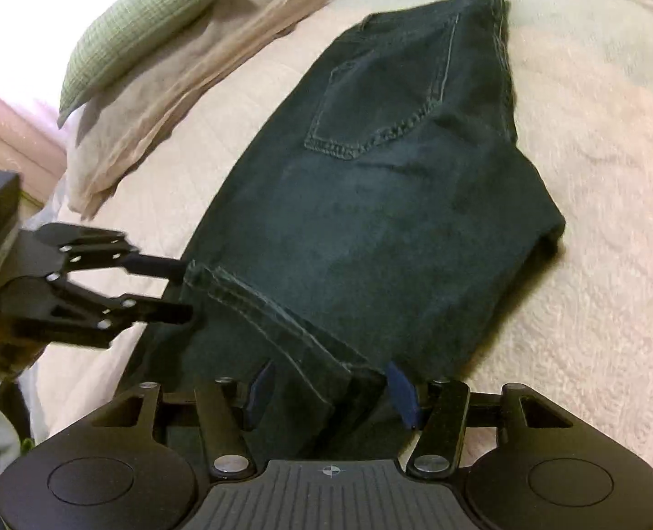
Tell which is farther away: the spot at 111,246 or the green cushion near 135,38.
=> The green cushion near 135,38
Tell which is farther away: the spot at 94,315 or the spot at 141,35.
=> The spot at 141,35
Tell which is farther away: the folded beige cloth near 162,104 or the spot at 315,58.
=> The folded beige cloth near 162,104
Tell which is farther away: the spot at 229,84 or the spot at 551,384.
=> The spot at 229,84
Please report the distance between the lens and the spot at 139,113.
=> 49.4cm
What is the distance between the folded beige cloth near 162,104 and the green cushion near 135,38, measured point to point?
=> 17.4cm
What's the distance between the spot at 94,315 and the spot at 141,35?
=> 59.9cm
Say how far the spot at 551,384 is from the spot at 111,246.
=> 27.7cm
